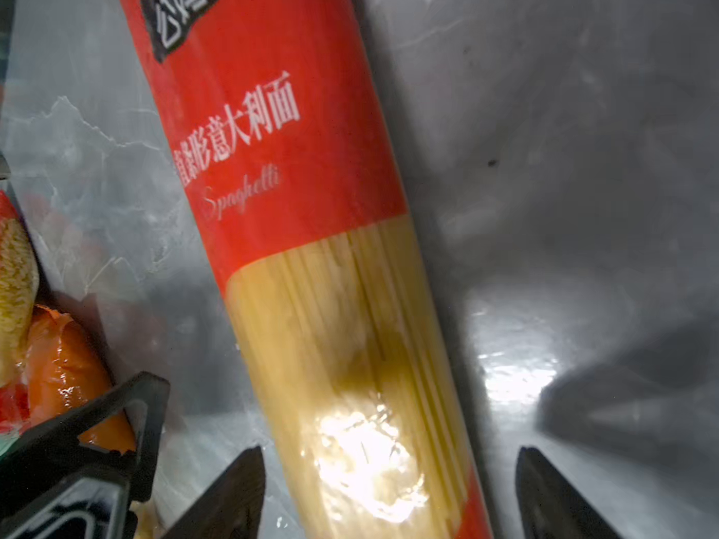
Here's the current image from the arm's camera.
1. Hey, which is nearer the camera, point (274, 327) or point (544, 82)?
point (544, 82)
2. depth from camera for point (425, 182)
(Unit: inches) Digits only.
4.0
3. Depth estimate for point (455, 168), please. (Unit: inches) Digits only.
3.7
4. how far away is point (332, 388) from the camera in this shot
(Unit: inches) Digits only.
3.8
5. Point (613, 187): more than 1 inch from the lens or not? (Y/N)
Y
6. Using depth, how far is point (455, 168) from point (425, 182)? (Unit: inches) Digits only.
0.4
